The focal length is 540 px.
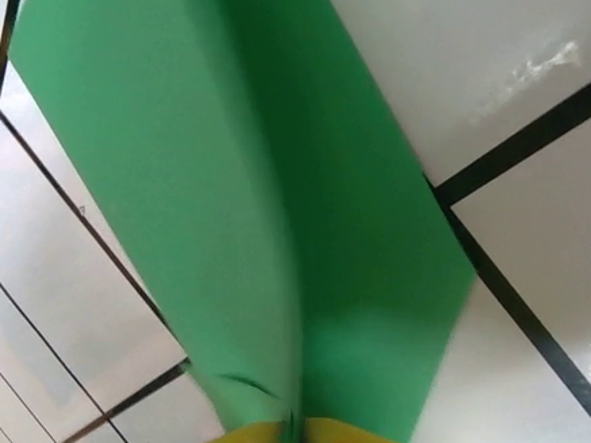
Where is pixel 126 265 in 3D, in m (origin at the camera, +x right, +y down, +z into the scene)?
(-0.051, 0.013, 0.160)

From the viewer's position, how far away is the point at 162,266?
0.145 m

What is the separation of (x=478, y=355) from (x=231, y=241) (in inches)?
2.24

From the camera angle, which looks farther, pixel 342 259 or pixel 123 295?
pixel 123 295

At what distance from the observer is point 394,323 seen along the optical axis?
0.344ft

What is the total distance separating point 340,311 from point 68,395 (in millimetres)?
194

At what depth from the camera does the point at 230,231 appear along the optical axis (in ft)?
0.393

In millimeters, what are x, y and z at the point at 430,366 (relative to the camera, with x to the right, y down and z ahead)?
(27, 29, 107)

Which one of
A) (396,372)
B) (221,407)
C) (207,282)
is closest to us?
(396,372)

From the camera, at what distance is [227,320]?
0.136 metres

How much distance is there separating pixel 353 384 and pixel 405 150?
2.16 inches

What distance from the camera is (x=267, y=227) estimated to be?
0.112 meters

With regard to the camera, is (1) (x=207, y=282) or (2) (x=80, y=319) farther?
(2) (x=80, y=319)

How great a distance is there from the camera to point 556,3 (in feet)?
0.226

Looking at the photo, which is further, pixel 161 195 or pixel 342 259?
pixel 161 195

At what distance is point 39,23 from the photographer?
0.425ft

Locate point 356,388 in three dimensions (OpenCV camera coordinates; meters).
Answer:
(0.013, 0.037, 0.116)

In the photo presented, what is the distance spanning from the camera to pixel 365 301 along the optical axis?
105 mm

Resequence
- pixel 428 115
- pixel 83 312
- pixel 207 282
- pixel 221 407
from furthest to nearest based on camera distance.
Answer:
pixel 83 312, pixel 221 407, pixel 207 282, pixel 428 115

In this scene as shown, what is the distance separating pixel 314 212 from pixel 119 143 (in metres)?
0.057

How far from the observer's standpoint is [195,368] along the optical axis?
160 mm

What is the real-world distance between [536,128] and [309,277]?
0.171ft

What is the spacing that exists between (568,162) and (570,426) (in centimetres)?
5.0
